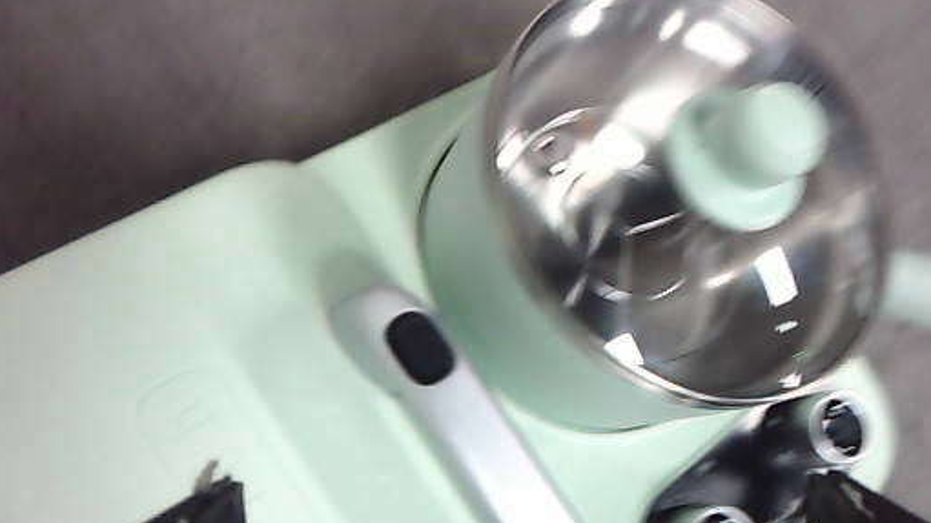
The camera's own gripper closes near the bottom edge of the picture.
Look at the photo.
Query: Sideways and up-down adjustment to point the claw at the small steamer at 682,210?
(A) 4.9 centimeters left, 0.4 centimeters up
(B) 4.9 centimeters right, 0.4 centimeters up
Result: B
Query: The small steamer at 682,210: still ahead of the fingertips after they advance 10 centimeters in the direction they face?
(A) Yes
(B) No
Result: A
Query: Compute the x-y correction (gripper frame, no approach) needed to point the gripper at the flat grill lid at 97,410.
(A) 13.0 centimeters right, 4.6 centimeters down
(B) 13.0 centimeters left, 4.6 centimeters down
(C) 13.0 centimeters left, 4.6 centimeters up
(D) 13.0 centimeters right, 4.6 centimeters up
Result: B
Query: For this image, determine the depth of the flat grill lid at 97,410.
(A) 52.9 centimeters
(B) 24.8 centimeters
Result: B
